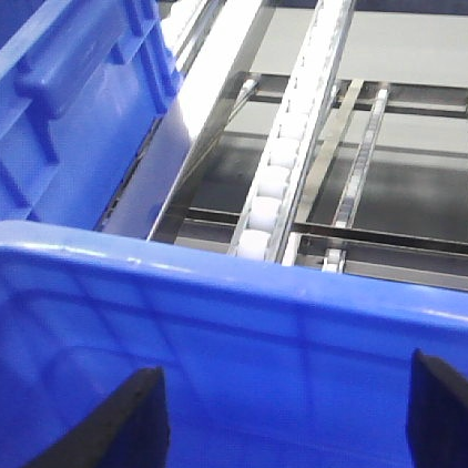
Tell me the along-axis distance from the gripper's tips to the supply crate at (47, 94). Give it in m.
Around 0.24m to go.
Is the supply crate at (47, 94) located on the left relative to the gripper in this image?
Yep
